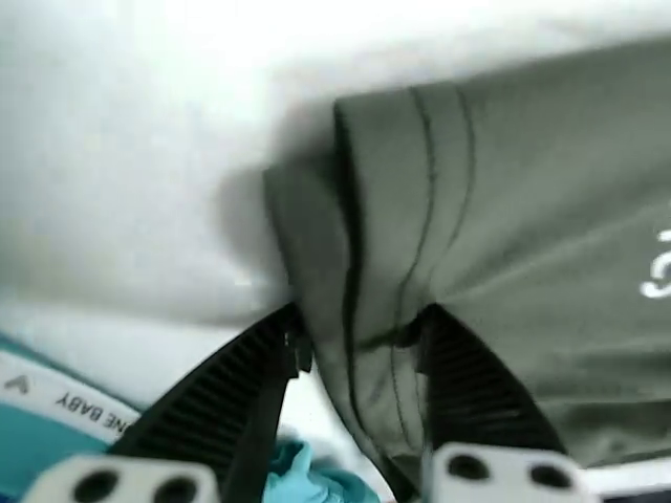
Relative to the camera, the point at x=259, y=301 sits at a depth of 13.5 centimeters.
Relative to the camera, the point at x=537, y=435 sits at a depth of 8.2 centimeters.
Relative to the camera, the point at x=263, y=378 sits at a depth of 10.1 centimeters.
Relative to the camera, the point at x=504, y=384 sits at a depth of 9.4 centimeters.
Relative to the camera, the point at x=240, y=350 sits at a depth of 10.7 centimeters.
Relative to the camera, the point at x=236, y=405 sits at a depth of 9.3 centimeters.
